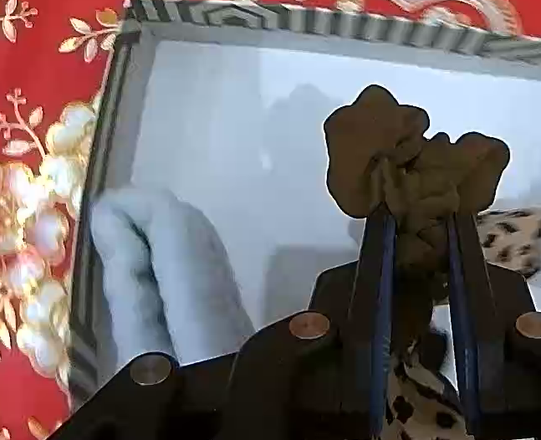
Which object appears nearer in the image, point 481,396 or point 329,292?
point 481,396

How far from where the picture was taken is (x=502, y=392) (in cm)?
7.0

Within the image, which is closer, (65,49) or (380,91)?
(380,91)

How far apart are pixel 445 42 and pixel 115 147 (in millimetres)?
139

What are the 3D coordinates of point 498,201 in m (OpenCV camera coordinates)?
(0.096, -0.006, 0.204)

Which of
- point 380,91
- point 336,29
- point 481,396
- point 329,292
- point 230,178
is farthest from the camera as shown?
point 230,178

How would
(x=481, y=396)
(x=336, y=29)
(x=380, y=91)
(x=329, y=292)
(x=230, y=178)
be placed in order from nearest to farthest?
(x=481, y=396) → (x=329, y=292) → (x=380, y=91) → (x=336, y=29) → (x=230, y=178)

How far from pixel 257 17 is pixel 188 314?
0.373 feet

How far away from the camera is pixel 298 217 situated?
0.685ft

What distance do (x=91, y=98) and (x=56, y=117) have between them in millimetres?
19

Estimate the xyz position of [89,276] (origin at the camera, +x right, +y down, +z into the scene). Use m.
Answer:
(-0.068, 0.023, 0.186)

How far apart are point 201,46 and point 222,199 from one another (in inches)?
2.66

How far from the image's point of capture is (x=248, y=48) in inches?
8.49

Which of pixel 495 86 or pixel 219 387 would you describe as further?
pixel 495 86

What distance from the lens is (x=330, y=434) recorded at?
75mm

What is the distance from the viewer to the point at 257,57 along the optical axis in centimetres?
21.6

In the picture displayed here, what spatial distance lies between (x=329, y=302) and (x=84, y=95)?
17.4 cm

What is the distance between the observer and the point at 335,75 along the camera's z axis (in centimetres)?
21.3

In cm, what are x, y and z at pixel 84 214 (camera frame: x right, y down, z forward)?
(-6.8, 0.1, 18.0)

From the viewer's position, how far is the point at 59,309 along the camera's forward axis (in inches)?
8.37

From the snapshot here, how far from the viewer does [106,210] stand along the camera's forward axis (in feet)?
0.566

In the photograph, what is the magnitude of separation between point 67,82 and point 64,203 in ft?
0.179

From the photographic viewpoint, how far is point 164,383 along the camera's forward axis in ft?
0.258
